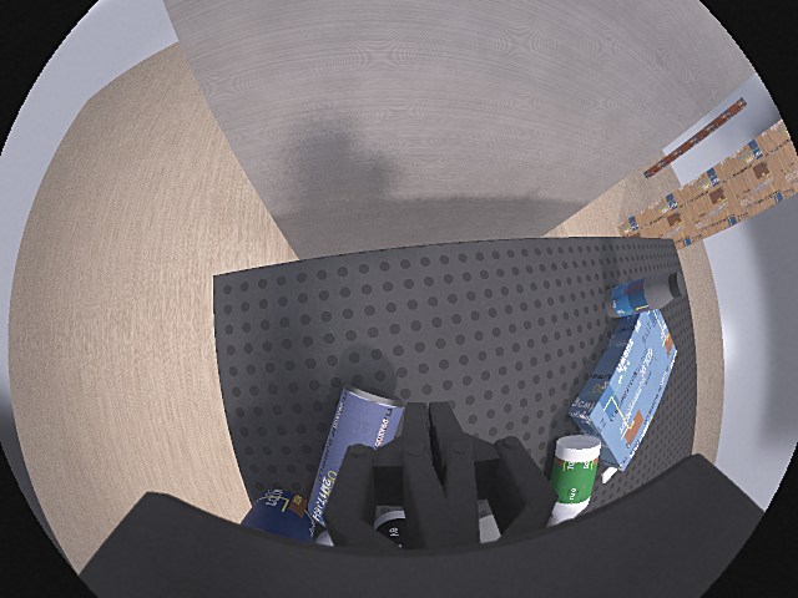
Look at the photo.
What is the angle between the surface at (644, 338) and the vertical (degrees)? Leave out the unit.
90

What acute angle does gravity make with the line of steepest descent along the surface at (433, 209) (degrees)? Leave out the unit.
0

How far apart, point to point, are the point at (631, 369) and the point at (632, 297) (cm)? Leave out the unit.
9.3

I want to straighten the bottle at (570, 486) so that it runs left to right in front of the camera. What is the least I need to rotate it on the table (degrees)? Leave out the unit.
88

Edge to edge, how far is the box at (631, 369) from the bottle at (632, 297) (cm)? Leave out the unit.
0.6

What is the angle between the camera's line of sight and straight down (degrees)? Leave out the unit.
14

